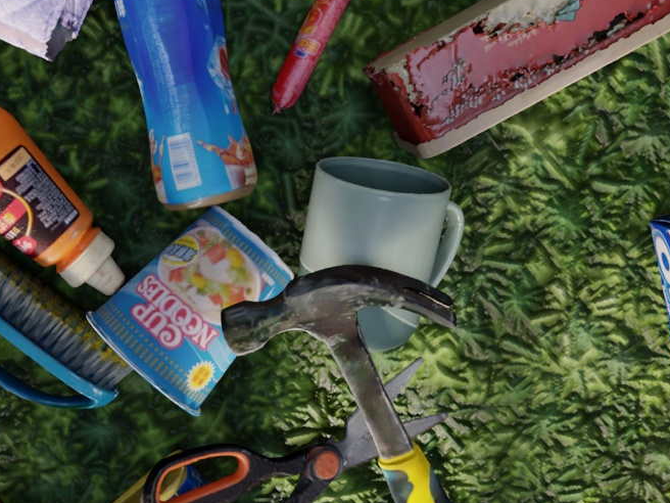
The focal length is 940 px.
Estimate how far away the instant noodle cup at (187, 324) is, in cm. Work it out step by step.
Opposite edges: (253, 233), (135, 372)
Real size ≈ 11.7 cm
Size in the image = √((253 − 135)² + (372 − 233)²) = 182 px
Depth = focal length × real size ÷ size in the image = 940 × 11.7 ÷ 182 = 60.4 cm
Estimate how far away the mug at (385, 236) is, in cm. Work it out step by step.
Opposite edges: (381, 159), (381, 352)
Real size ≈ 12.2 cm
Size in the image = 352 − 159 = 193 px
Depth = focal length × real size ÷ size in the image = 940 × 12.2 ÷ 193 = 59.4 cm
